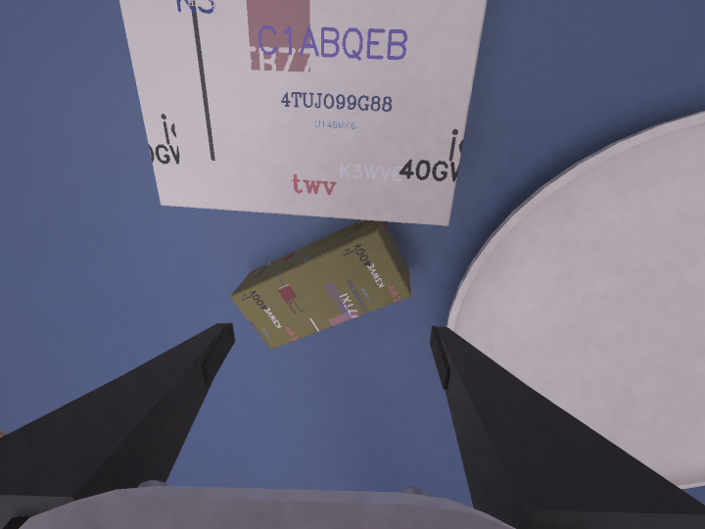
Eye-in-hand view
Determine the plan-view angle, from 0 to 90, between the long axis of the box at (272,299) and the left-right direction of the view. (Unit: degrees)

28 deg

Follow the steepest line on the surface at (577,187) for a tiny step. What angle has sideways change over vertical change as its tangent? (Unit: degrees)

68 deg

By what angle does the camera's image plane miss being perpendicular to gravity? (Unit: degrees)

26 deg

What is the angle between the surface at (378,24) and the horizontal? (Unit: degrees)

0 deg

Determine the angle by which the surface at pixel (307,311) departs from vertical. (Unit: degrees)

90 deg

